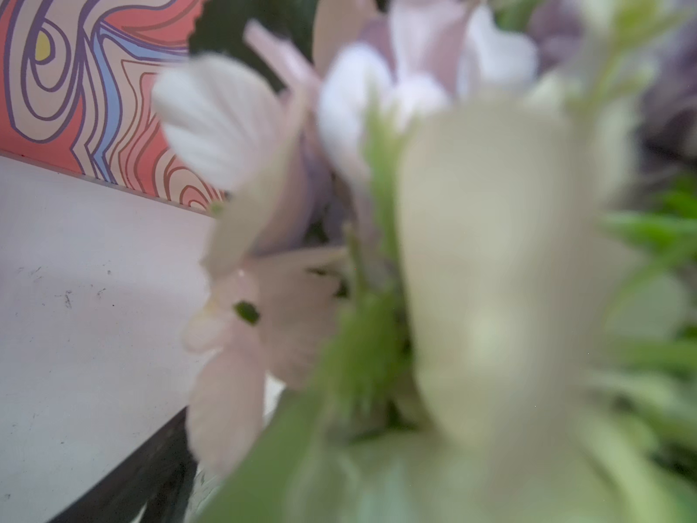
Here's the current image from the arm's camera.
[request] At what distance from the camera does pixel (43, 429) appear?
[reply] 217 millimetres
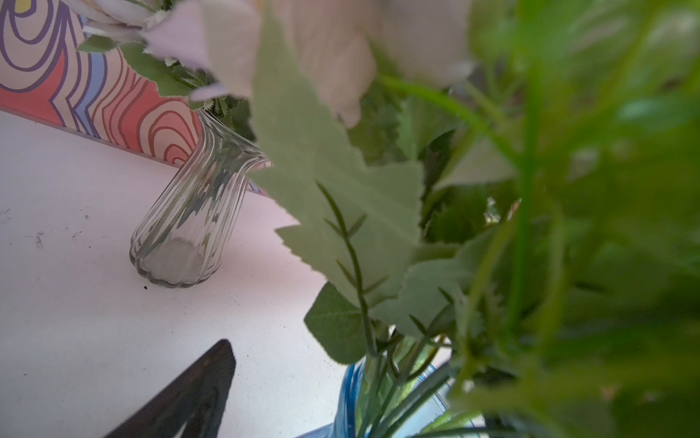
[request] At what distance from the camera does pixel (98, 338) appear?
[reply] 231 millimetres
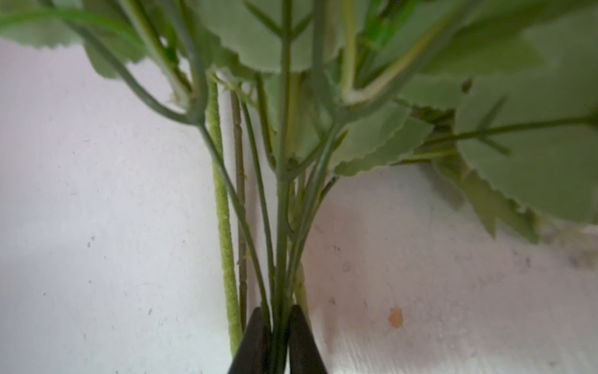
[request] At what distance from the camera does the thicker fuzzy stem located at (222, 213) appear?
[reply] 126 millimetres
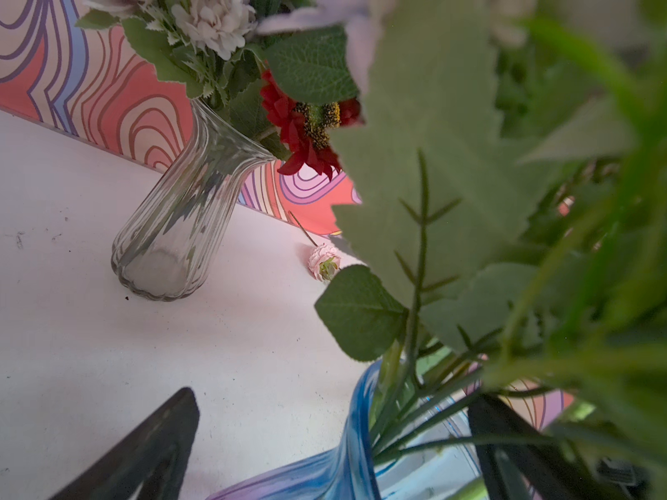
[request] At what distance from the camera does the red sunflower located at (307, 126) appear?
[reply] 193 millimetres
